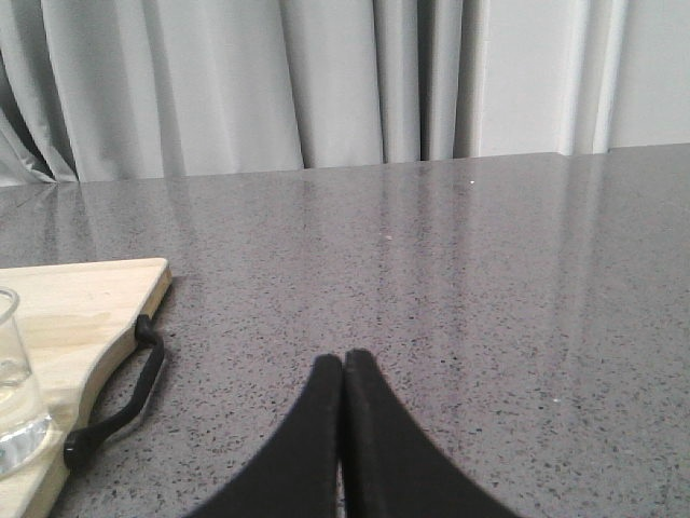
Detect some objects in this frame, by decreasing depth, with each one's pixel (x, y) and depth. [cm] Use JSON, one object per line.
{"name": "white curtain", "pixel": [92, 90], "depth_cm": 65.9}
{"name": "wooden cutting board", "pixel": [76, 322], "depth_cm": 31.0}
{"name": "black handle", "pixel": [80, 444], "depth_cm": 22.4}
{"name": "clear glass cup", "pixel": [25, 418], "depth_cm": 22.3}

